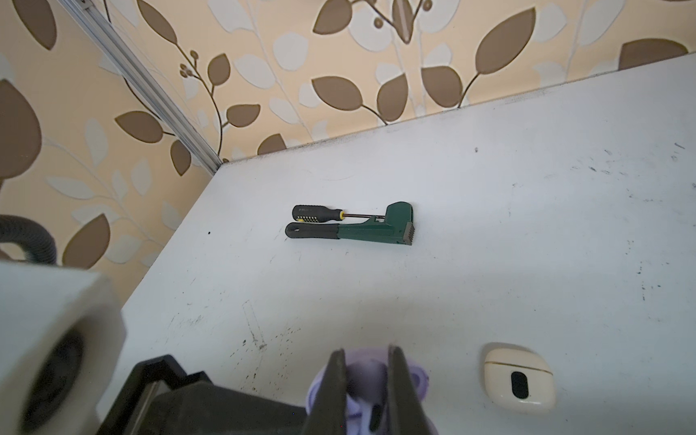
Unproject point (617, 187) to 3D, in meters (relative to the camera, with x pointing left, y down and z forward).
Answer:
(-0.334, -0.035, 0.319)

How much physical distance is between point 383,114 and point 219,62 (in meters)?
0.377

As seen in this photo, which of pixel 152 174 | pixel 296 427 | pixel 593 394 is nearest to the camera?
pixel 296 427

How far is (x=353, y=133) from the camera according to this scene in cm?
63.6

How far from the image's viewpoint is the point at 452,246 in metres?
0.354

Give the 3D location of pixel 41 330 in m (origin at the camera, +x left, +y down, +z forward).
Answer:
(0.059, 0.020, 0.056)

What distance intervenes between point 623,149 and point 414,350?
0.378 meters

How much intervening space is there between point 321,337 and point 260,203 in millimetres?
338

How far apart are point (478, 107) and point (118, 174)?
76.6 centimetres

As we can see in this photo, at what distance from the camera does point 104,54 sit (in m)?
0.603

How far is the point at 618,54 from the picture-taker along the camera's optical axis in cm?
44.3

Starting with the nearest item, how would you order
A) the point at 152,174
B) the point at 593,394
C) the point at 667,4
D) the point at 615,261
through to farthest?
1. the point at 593,394
2. the point at 615,261
3. the point at 667,4
4. the point at 152,174

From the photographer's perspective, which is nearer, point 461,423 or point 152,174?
point 461,423

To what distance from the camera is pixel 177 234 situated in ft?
2.071

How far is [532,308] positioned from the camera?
0.275 meters

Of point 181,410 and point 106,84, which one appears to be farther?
point 106,84

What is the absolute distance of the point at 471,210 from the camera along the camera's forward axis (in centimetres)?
37.9

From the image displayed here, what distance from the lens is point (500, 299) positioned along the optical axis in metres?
0.292

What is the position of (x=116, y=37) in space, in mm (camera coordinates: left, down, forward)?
(496, -360, 604)

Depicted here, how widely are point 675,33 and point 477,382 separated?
24.04 inches

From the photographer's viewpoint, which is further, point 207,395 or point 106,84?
point 106,84

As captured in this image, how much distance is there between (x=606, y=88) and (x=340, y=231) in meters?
0.498

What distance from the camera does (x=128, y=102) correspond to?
2.100ft
